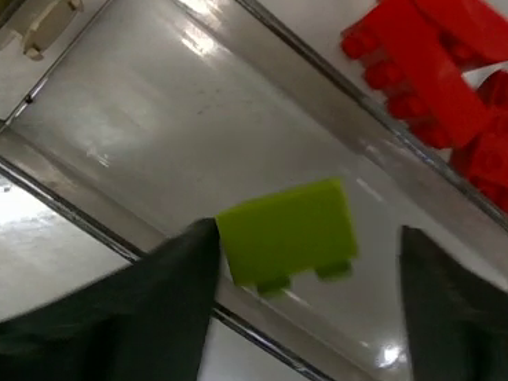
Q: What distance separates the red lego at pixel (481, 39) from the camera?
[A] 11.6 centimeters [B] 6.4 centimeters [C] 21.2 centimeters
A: C
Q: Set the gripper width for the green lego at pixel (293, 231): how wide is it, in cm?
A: 2.2 centimeters
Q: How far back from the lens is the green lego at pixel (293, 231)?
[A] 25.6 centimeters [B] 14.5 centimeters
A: B
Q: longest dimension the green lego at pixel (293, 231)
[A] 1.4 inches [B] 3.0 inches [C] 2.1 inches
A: A
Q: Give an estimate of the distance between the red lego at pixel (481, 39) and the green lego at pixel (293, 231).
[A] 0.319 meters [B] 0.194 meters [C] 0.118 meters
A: C
